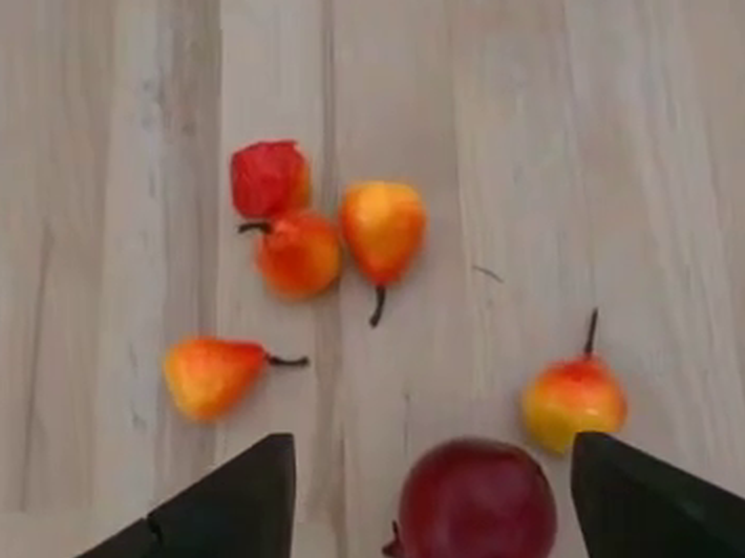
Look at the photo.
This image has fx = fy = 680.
Input: What's the spacing between the jaw tips and the dark red round fruit (mm)? No need to be exact. Just the number.
Output: 91
